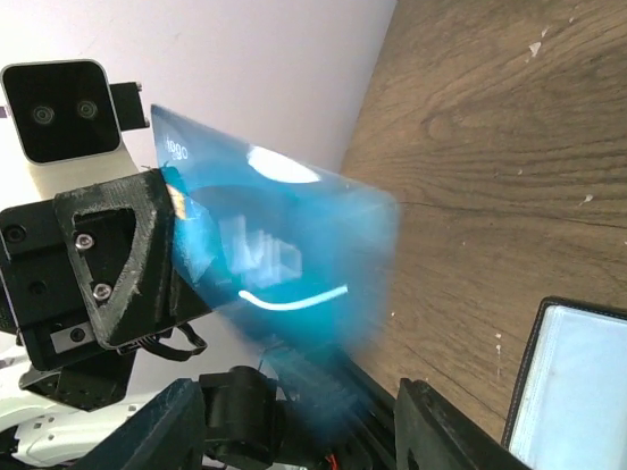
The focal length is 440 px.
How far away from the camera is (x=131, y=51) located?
64.4 centimetres

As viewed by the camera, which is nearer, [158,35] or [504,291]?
[504,291]

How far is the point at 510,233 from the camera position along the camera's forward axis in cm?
34.3

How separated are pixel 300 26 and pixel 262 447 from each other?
0.626 m

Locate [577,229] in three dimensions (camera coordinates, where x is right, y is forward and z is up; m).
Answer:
(0.170, 0.292, 0.003)

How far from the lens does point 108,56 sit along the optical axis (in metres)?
0.634

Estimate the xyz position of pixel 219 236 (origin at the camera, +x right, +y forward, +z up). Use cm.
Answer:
(-2.4, 11.1, 0.0)

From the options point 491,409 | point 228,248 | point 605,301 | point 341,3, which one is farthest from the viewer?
point 341,3

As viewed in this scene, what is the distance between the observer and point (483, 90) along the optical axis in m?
0.431

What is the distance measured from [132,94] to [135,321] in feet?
0.367

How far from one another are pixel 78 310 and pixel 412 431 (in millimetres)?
157

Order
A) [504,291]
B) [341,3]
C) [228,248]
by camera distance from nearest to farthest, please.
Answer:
[228,248]
[504,291]
[341,3]

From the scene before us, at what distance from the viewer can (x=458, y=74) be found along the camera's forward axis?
48.0 cm

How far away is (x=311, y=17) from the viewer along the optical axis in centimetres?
73.2

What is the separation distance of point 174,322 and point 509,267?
25.6 centimetres

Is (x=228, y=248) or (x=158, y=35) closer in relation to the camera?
(x=228, y=248)

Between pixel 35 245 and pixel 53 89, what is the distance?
0.070 metres

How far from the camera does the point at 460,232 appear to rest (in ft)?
1.297

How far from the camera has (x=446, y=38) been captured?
528 mm

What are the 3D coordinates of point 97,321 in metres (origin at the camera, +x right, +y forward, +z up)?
(-0.085, 0.169, -0.034)

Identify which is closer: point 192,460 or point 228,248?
point 192,460

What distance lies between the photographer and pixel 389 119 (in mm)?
603

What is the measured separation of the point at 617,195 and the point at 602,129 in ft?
0.169
